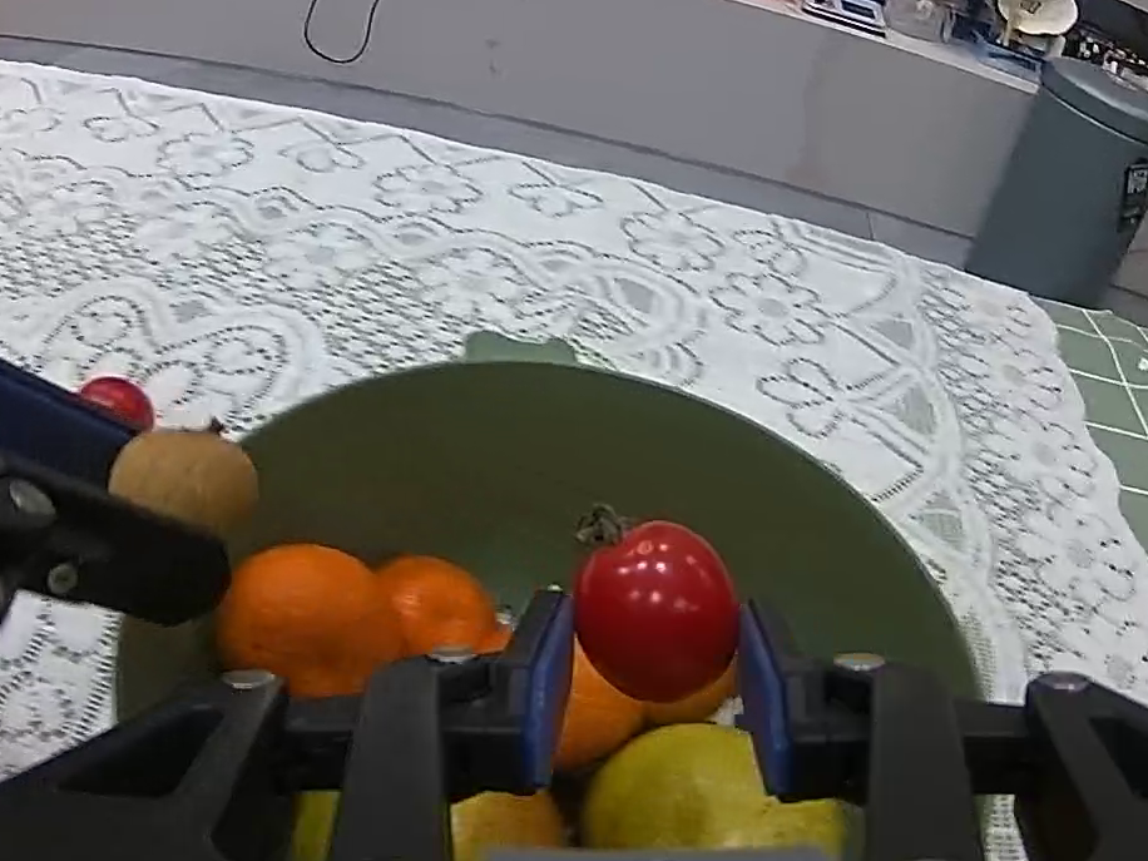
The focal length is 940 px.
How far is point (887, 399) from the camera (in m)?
0.44
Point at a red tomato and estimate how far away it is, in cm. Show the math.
Pixel: (656, 594)
Opposite edges: (619, 539), (695, 691)
Span in pixels = √((695 - 619)² + (691 - 539)²) = 170 px
Actual span ≈ 2.8 cm
Depth = focal length · actual span / span in pixels = 940 · 2.8 / 170 = 15.5 cm
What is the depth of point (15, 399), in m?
0.13
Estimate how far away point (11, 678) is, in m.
0.22
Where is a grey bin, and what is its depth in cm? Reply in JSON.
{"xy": [1094, 148], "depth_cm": 125.8}
